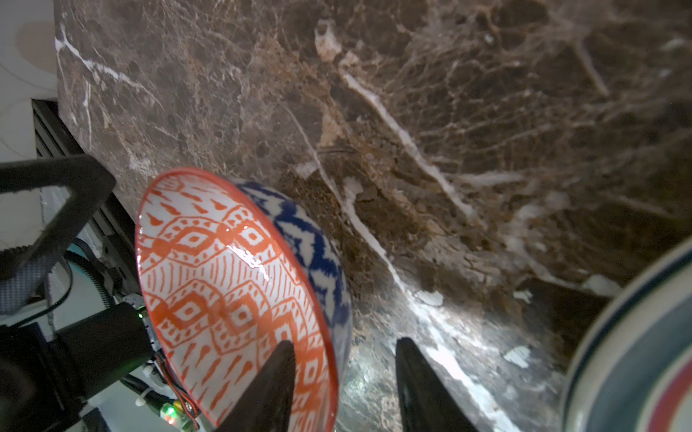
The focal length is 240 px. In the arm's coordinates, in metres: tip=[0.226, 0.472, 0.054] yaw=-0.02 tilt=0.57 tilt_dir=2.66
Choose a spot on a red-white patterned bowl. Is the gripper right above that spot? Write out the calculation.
Red-white patterned bowl: pixel (229, 296)
Spot straight below the gripper: (378, 303)
Offset right in the image: about -0.084 m
Offset up in the image: about -0.006 m (measured parallel to the ground, though from here the point appears above the landing spot)
Image right, in the arm's axes = (cos(yaw), sin(yaw)) = (cos(-0.02), sin(-0.02)) = (1.000, -0.020)
Image up, in the arm's axes = (-sin(yaw), cos(yaw)) = (0.020, 1.000)
Move = offset right * image right + offset up * image up = -0.084 * (1.000, -0.020) + (-0.006) * (0.020, 1.000) = (-0.084, -0.004) m
Target = tip + move = (0.226, 0.472) + (-0.084, -0.004) = (0.142, 0.468) m
Length of the move = sqrt((-0.084)^2 + (-0.004)^2) = 0.084 m
Lined up (within 0.02 m)? 0.084 >= 0.02, so no
